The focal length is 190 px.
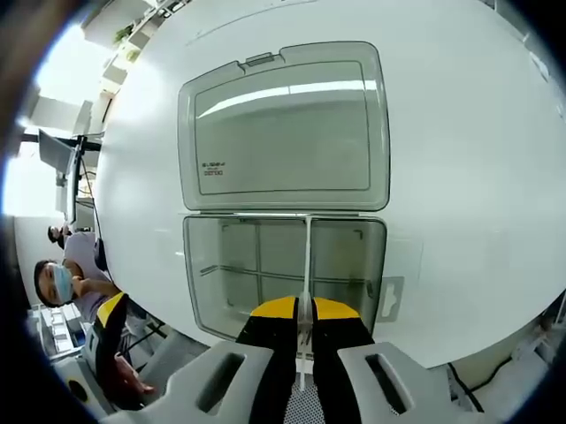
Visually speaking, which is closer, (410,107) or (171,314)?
(410,107)

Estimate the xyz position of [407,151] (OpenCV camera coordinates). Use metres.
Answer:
(0.100, -0.059, 0.143)

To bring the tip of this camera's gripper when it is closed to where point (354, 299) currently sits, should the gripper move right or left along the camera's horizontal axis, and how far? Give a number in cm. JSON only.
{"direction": "right", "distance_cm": 4.1}

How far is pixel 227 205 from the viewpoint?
0.471 feet

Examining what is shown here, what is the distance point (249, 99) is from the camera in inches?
4.50

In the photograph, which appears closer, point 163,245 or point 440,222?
point 440,222

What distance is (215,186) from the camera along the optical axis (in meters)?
0.144

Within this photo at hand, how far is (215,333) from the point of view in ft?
0.463

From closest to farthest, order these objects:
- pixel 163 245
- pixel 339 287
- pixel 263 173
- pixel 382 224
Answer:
pixel 382 224 → pixel 263 173 → pixel 339 287 → pixel 163 245

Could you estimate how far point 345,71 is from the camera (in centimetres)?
9.1

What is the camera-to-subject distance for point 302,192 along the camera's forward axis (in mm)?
129

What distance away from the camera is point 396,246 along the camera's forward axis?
0.148 metres

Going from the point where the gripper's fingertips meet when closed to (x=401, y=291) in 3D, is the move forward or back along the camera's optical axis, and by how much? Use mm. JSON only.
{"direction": "back", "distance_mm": 18}

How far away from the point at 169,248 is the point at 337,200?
0.234 m

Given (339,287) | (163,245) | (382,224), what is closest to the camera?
(382,224)

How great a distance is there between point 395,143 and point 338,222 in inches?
3.59

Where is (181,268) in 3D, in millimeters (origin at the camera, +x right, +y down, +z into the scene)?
(-157, 71, 209)

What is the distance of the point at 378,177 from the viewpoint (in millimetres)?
111

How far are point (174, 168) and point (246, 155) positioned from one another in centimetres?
15.4

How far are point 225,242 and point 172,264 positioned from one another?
0.367 feet

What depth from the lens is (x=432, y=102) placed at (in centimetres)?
13.1

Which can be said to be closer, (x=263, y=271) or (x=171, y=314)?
(x=263, y=271)

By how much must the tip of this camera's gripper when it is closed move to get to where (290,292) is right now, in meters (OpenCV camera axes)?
(-0.019, 0.020, 0.042)

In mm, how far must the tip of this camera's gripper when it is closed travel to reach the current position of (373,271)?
61

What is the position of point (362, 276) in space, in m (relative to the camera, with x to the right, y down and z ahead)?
(0.057, 0.055, 0.154)

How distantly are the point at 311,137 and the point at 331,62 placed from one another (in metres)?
0.057

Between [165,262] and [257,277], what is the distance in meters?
0.160
